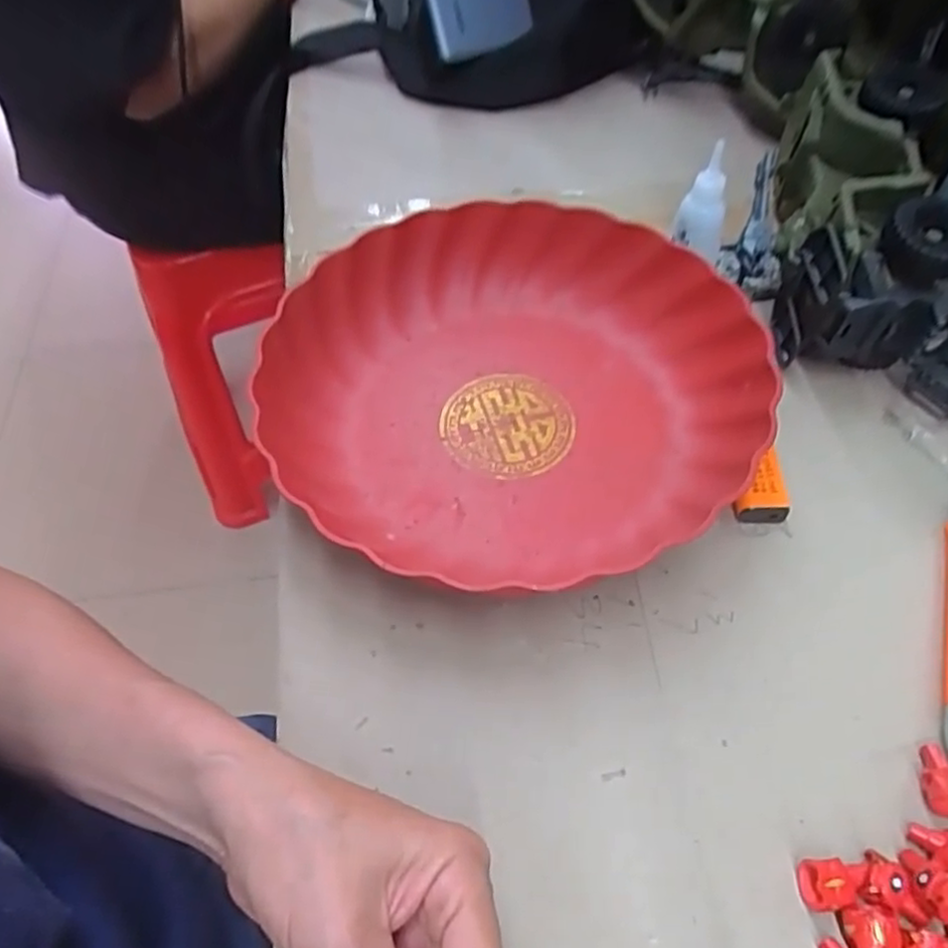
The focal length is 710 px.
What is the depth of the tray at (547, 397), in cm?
36.9
